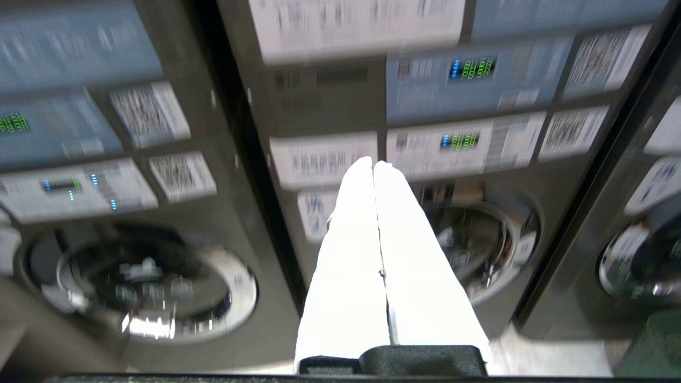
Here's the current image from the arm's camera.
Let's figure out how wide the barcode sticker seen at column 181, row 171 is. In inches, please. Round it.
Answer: 4 in
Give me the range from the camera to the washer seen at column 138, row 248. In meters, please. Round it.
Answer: 0.80 m
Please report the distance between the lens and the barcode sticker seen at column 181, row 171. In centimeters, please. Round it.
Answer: 64 cm
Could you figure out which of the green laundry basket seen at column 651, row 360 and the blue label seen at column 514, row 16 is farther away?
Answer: the green laundry basket
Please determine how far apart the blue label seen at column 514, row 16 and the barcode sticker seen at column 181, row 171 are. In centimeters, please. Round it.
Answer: 59 cm
